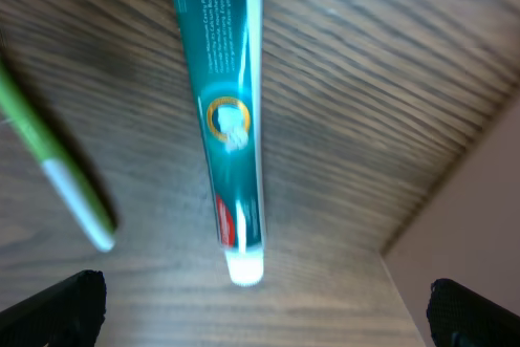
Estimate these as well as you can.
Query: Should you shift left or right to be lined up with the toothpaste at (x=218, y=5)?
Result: left
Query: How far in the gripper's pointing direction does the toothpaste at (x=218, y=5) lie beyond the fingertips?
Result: 42 mm
